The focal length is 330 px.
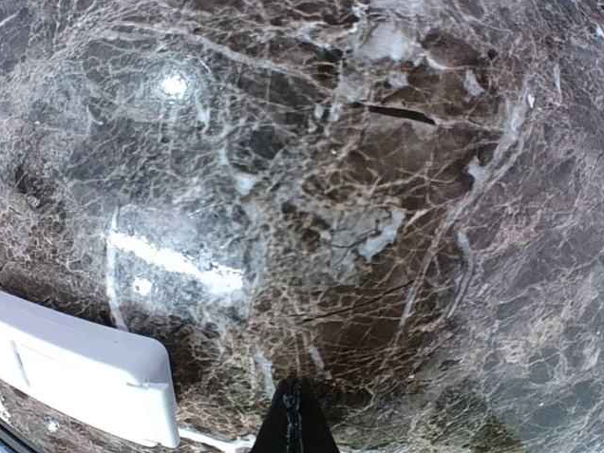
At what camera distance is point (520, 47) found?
0.221ft

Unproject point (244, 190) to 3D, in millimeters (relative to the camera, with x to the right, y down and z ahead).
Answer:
(-15, -9, 82)

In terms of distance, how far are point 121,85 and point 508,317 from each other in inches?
5.34

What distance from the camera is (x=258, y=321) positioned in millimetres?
90

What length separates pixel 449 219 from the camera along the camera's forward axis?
80mm

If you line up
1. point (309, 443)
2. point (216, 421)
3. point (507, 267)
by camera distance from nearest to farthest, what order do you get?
point (309, 443) < point (507, 267) < point (216, 421)

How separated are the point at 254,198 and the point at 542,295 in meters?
0.094

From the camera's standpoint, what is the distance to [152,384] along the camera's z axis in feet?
0.249

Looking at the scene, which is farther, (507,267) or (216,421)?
(216,421)

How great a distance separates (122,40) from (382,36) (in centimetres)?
7.3

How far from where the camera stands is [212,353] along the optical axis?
0.310 ft

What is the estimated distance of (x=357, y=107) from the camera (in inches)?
2.98

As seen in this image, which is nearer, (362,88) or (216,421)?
(362,88)

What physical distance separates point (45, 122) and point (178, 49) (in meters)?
0.055

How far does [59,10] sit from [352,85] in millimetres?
103

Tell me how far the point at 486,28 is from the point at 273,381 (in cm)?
12.2

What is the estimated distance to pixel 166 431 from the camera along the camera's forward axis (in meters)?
0.078

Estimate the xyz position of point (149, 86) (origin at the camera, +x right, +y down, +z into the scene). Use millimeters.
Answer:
(-42, -39, 78)

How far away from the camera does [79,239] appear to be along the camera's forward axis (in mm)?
90

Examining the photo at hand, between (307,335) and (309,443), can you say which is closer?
(309,443)

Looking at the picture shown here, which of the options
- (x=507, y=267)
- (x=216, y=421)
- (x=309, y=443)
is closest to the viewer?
(x=309, y=443)

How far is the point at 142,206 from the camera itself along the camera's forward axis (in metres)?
0.085

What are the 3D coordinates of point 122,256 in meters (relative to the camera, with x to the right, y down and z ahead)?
(-0.055, 0.009, 0.089)
